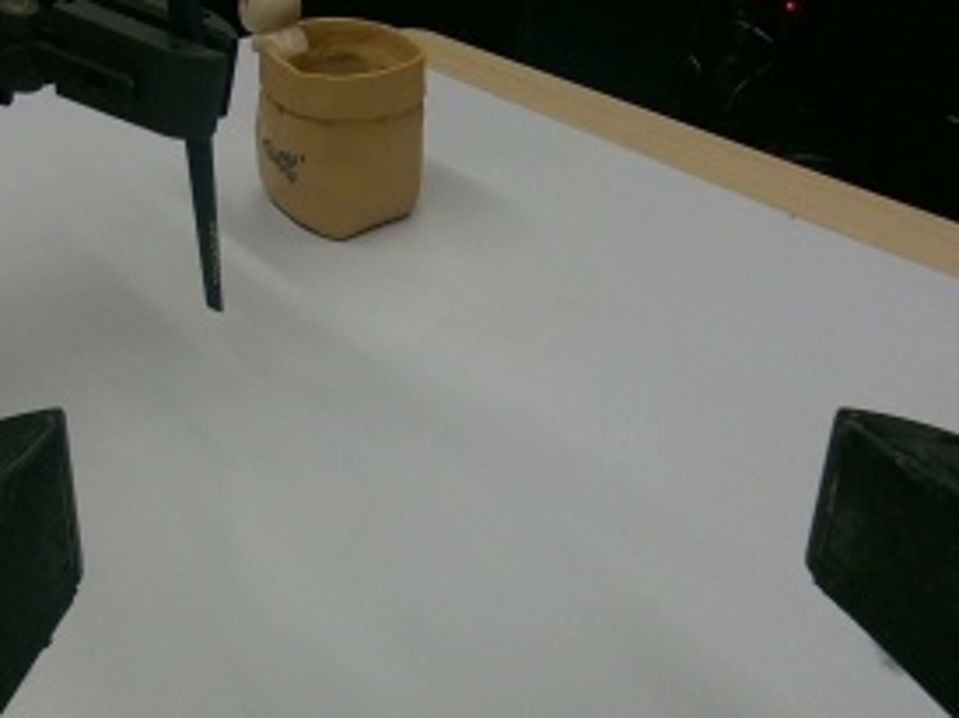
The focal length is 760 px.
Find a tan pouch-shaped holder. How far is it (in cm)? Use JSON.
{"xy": [337, 127], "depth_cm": 31.7}
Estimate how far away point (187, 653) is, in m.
0.200
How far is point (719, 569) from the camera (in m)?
0.218
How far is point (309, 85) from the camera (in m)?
0.307
